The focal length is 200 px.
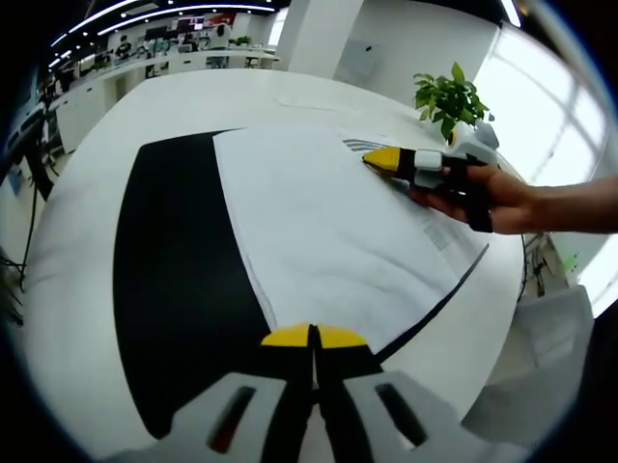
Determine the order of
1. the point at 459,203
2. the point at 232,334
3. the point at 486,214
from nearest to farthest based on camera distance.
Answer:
1. the point at 232,334
2. the point at 486,214
3. the point at 459,203

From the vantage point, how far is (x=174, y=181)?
168 millimetres

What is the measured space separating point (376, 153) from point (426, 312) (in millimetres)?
187

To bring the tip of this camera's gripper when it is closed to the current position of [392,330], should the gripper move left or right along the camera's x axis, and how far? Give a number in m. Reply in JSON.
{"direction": "right", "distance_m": 0.057}

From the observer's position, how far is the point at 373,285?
5.94 inches

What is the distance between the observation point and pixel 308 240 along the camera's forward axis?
0.164 m

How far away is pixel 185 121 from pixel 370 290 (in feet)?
1.159

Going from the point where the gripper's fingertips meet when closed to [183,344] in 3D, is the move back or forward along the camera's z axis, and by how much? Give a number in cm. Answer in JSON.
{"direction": "back", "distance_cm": 2.3}

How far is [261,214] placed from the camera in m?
0.169

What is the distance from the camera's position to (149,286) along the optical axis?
10.5 cm

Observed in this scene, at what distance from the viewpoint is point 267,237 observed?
156 mm

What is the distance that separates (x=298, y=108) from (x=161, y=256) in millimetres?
392

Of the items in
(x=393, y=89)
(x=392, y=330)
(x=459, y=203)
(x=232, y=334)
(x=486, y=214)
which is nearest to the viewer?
(x=232, y=334)

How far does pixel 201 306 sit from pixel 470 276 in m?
0.296

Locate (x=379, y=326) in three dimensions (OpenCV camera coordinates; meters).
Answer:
(0.049, 0.069, 0.131)

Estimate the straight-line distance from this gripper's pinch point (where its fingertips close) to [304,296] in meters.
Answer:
0.024

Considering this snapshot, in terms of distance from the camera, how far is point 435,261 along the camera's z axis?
7.18 inches

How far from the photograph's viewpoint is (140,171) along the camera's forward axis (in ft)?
0.535

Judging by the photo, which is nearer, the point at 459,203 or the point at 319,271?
the point at 319,271

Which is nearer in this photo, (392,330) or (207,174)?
(392,330)

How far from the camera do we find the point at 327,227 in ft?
0.583

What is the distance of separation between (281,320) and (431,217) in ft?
0.724

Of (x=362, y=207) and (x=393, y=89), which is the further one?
(x=393, y=89)

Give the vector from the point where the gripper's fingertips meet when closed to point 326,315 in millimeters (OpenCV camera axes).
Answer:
(7, -2, 13)

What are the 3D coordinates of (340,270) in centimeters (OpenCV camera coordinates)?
(2.2, 3.0, 15.3)

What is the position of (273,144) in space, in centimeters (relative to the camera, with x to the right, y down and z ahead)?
(-4.9, -11.4, 24.6)

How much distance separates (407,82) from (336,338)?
10.014 ft
